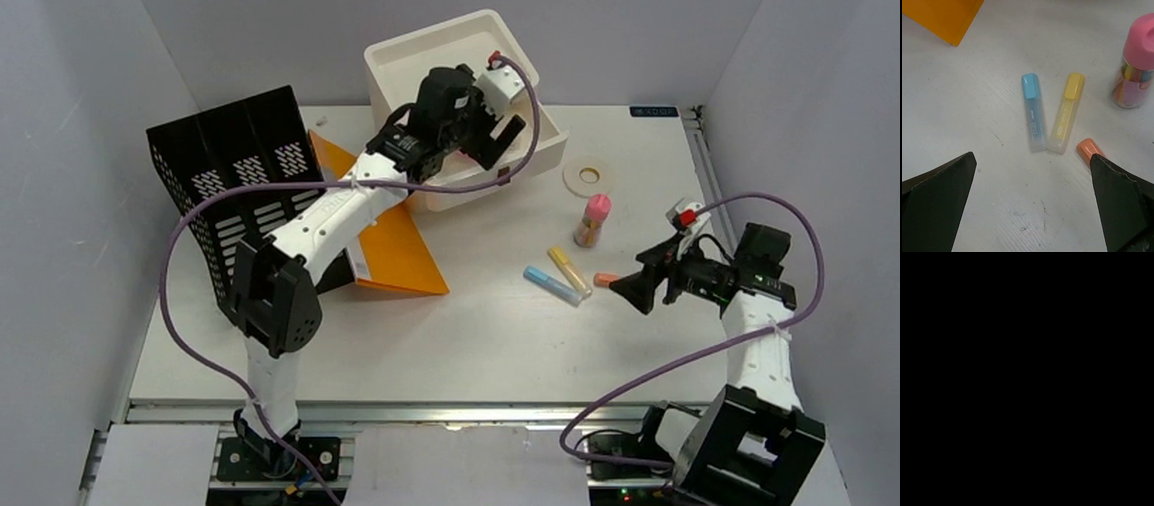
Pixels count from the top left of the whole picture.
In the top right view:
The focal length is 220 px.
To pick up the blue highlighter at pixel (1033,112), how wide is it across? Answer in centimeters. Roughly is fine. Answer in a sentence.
A grasp on the blue highlighter at pixel (1033,112) requires a jaw opening of about 2 centimeters.
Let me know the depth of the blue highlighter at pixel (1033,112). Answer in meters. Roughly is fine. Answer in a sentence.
The blue highlighter at pixel (1033,112) appears at a camera distance of 0.30 meters.
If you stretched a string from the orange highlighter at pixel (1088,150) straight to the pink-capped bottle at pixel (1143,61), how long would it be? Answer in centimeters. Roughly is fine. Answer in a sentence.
The distance of the orange highlighter at pixel (1088,150) from the pink-capped bottle at pixel (1143,61) is about 12 centimeters.
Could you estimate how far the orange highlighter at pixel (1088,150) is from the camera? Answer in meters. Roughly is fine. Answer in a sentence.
Looking through the camera, the orange highlighter at pixel (1088,150) is about 0.27 meters away.
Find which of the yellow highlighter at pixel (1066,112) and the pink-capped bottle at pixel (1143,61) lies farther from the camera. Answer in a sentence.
Checking the yellow highlighter at pixel (1066,112) against the pink-capped bottle at pixel (1143,61), the farther from the camera turns out to be the yellow highlighter.
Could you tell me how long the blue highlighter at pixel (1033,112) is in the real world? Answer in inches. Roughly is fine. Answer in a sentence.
The actual length of the blue highlighter at pixel (1033,112) is close to 5 inches.
